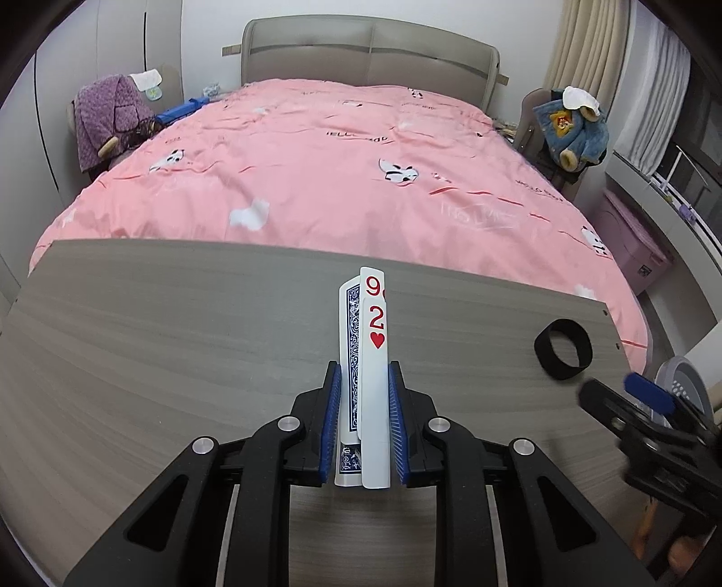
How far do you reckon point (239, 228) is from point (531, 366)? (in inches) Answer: 14.9 inches
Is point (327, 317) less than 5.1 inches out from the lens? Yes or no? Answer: no
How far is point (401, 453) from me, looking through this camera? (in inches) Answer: 2.8 inches
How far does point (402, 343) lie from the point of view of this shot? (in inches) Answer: 7.3 inches
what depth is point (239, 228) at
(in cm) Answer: 34.8 centimeters
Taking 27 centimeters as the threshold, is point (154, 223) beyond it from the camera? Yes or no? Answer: yes
